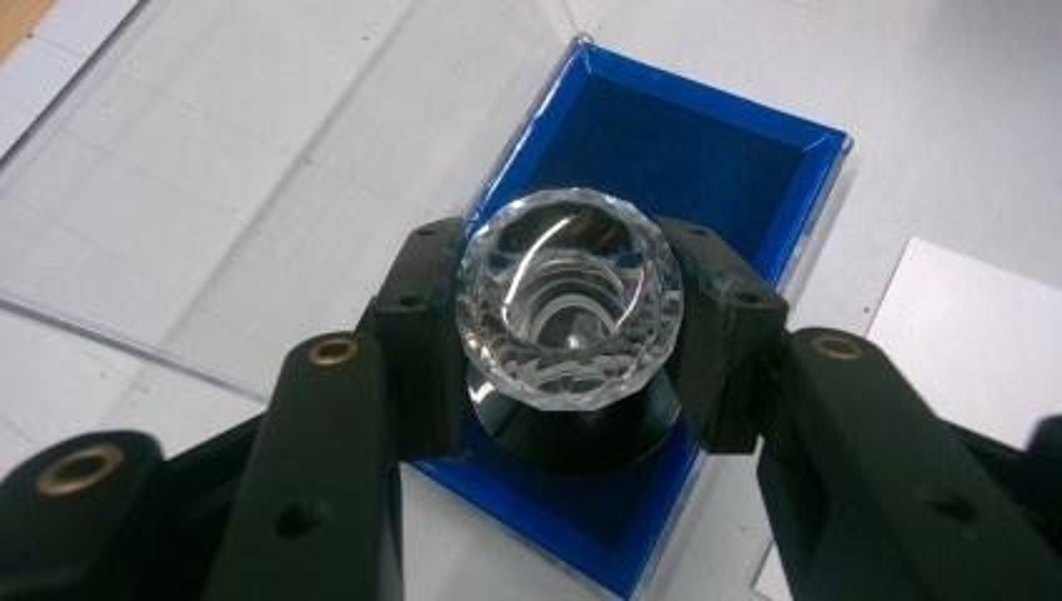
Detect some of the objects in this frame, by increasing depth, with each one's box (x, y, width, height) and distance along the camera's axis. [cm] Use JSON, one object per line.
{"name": "white paper sheet", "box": [869, 238, 193, 210], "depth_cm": 14.1}
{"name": "blue plastic box", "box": [418, 43, 429, 555], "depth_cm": 15.7}
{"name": "clear plastic lid", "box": [0, 3, 574, 395], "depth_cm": 18.9}

